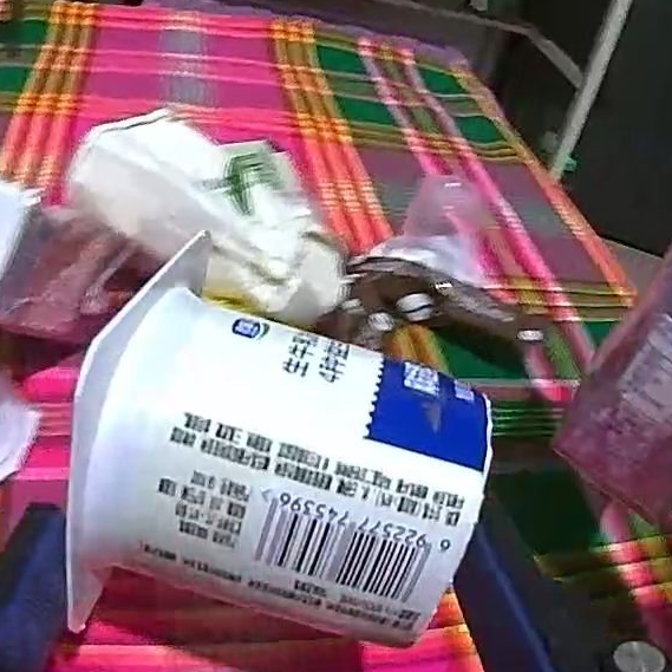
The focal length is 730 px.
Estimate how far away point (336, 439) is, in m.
0.106
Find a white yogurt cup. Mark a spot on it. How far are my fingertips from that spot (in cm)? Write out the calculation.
Where the fingertips would meet: pixel (257, 514), depth ≈ 13.1 cm
White yogurt cup: pixel (282, 456), depth ≈ 10.5 cm
Ahead = object depth - fingertip depth = 10.5 - 13.1 = -2.6 cm
Right of the fingertips ≈ 0.4 cm
Down from the fingertips ≈ -1.6 cm
Total distance = √(ahead² + right² + down²) = √((-2.6)² + 0.4² + (-1.6)²) = 3.1 cm
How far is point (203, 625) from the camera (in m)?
0.161
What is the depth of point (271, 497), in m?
0.104
